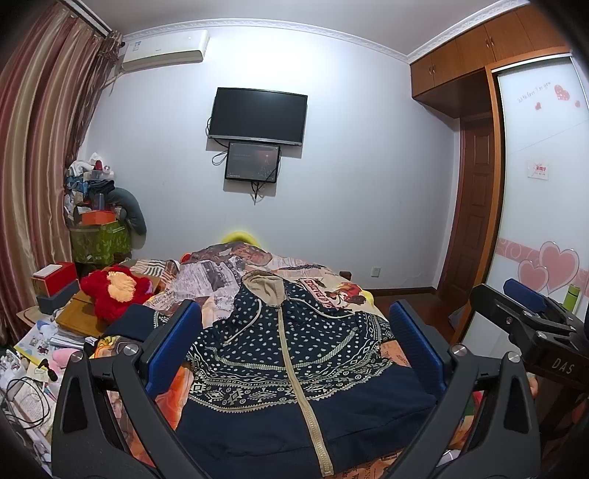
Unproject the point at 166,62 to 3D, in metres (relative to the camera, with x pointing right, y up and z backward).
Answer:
(-1.181, 1.575, -1.330)

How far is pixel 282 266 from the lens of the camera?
106.5 cm

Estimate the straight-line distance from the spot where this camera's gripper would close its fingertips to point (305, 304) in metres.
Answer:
0.589

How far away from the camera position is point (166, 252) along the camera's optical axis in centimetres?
175.2

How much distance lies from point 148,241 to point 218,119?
120.4cm

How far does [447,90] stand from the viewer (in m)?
1.352

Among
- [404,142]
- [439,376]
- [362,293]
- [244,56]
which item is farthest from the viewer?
[404,142]

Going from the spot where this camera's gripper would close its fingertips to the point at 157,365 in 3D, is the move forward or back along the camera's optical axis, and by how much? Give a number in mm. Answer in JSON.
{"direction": "back", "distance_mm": 64}

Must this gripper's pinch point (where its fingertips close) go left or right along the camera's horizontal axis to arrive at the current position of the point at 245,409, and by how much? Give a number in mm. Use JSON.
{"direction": "left", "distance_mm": 84}

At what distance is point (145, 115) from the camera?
1.447 m

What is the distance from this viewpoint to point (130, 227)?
160.5cm

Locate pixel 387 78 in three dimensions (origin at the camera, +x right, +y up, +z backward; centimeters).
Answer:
(89.8, 155.9, -169.4)

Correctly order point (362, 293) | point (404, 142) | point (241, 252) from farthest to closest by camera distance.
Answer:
point (404, 142) > point (241, 252) > point (362, 293)

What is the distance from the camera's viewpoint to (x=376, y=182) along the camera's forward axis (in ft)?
6.265

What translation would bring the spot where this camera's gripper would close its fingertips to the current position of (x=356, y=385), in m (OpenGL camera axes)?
(0.104, -0.225, -0.192)

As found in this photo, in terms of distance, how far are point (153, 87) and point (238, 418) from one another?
2.315 metres

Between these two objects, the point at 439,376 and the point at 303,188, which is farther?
the point at 303,188

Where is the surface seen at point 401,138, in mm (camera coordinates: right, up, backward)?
(996, 937, -1848)

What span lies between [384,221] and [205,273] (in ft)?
5.486

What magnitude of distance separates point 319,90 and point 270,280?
1692 mm

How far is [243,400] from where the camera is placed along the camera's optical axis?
307 mm

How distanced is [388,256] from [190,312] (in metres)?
2.220

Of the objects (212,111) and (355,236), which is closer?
(212,111)

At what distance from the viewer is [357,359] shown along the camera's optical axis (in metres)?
0.471

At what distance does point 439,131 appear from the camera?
6.203 ft

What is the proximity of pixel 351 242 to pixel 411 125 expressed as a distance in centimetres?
132.3

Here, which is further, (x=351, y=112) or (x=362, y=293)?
(x=351, y=112)
